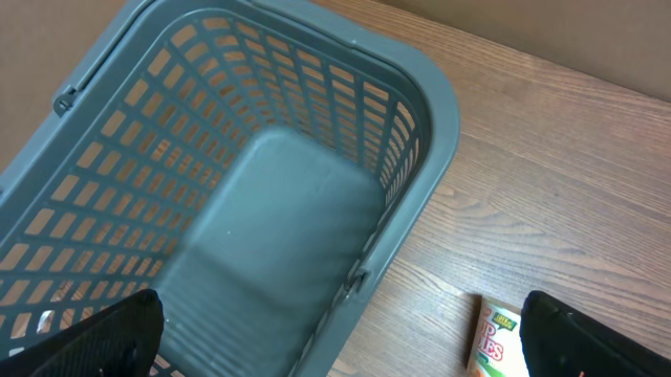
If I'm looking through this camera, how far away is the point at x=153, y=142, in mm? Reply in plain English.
In this image, the depth of the point at x=153, y=142 is roughly 355 millimetres.

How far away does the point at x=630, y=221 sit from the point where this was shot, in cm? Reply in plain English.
Relative to the camera, the point at x=630, y=221 sits at a depth of 46.4 centimetres.

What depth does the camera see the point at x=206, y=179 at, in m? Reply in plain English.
Seen from the camera, the point at x=206, y=179 lies at a depth of 0.478 metres.

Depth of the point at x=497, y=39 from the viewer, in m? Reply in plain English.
Along the camera's viewing axis, the point at x=497, y=39 is 0.546 metres out.

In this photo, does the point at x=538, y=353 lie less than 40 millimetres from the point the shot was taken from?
Nope

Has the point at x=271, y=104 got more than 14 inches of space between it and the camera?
Yep

